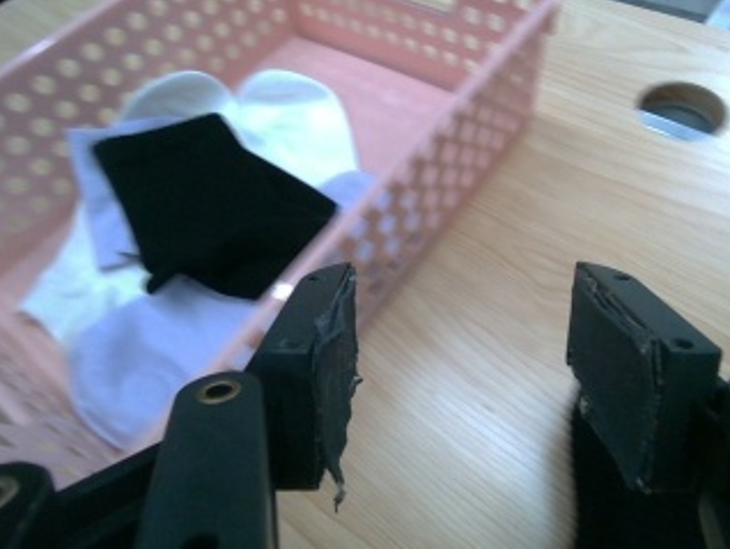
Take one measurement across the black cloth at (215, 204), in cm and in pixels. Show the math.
Physical size ≈ 8.1 cm
Endpoints: (136, 235), (291, 176)
Size in the image = √((291 - 136)² + (235 - 176)²) = 166 px
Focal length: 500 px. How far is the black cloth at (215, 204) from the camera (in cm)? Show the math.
Depth = focal length · physical size / size in the image = 500 · 8.1 / 166 = 24.4 cm
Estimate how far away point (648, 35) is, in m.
0.324
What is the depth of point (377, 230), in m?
0.194
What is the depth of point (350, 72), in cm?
33.3
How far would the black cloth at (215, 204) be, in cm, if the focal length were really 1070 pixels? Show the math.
Depth = focal length · physical size / size in the image = 1070 · 8.1 / 166 = 52.2 cm
